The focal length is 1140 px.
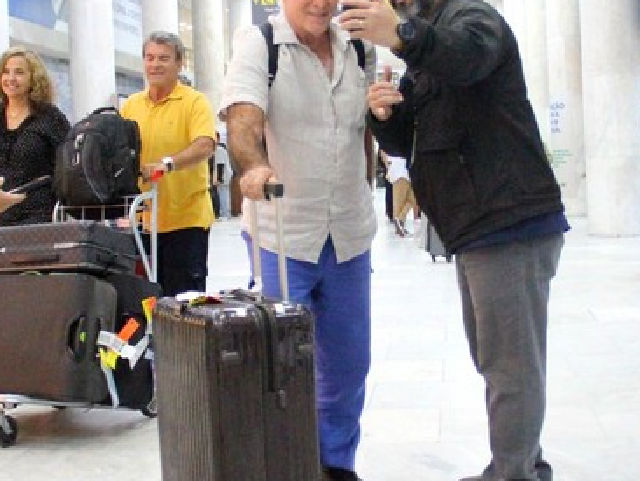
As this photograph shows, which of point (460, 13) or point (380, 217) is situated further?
point (380, 217)

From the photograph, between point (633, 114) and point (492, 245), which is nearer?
point (492, 245)

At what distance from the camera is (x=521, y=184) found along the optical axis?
357 cm

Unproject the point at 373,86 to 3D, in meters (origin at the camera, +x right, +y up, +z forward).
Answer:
(0.17, 0.48, 3.55)

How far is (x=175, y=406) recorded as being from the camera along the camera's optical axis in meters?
3.32

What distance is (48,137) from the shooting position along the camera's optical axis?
18.0 feet

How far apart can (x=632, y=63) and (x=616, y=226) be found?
2.36 meters

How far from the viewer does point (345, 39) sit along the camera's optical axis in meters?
3.89

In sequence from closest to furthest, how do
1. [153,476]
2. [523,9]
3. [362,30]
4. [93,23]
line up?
[362,30] → [153,476] → [93,23] → [523,9]

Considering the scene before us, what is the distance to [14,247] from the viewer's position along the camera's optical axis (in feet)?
16.9

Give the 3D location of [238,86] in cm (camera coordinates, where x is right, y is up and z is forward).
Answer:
(-26, 49, 366)

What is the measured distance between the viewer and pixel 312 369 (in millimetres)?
3185

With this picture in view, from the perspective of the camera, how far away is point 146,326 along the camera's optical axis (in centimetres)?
523

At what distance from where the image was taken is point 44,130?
5.50 metres

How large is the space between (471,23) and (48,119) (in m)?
2.72

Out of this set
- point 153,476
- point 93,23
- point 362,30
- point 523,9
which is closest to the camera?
point 362,30

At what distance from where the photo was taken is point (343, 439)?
3963 millimetres

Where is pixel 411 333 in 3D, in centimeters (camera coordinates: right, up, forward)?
(64, -65, 797)

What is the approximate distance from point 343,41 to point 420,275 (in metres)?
8.04

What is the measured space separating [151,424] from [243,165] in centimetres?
227

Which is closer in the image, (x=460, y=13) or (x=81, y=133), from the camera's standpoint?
(x=460, y=13)

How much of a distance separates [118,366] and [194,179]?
41.5 inches

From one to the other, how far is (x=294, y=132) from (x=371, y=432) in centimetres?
182
